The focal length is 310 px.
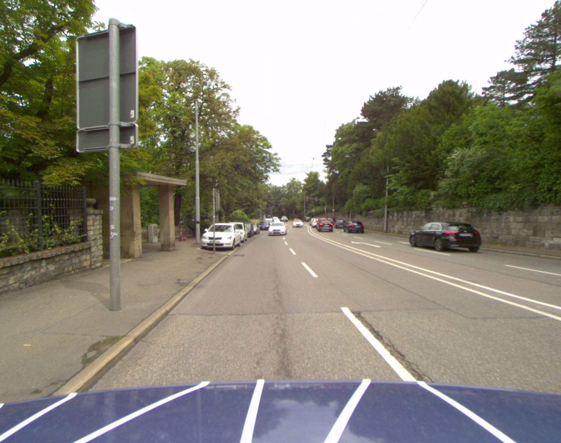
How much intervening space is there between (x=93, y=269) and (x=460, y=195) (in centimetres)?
1983

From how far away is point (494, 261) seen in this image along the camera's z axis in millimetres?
14288

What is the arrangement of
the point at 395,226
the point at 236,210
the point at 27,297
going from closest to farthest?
the point at 27,297 < the point at 395,226 < the point at 236,210

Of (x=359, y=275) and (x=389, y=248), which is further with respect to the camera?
(x=389, y=248)

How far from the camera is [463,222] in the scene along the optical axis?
66.5 feet

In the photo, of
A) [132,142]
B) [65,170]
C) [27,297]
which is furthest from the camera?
[65,170]

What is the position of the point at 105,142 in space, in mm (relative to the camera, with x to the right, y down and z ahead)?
(-2799, -1260, 4822)

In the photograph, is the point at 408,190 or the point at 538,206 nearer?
the point at 538,206

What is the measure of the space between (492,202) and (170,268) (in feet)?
55.2

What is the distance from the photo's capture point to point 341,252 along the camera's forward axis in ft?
60.0

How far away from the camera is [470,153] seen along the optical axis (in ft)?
68.2

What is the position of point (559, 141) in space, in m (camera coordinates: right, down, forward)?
(11.09, -3.21, 13.32)

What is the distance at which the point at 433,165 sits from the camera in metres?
22.2

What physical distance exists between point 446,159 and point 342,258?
11239mm

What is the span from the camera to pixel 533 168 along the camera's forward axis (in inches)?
587

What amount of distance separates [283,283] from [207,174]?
14.0 meters

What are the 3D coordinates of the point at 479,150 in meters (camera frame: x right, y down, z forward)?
(10.70, -3.83, 17.70)

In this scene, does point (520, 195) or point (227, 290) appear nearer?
point (227, 290)

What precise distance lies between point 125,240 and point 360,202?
3925cm

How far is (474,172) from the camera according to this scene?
18311 millimetres

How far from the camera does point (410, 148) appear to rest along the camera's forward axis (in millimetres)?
26054

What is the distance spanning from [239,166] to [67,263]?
20.1 meters

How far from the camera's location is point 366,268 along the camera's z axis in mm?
12128
